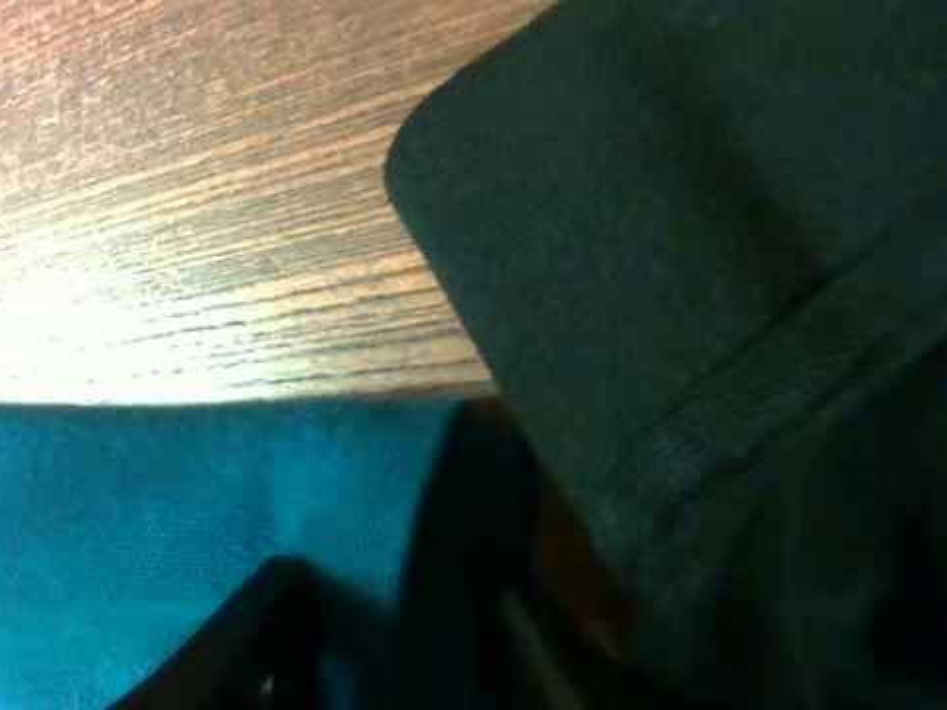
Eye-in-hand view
> How far ahead, along the approach direction, is the fabric at pixel (709, 184) from the gripper fingers? A rough figure will do.
9 millimetres
> how far left right up down to get on the fabric at pixel (709, 184)
A rough figure will do.
39 millimetres right, 57 millimetres up
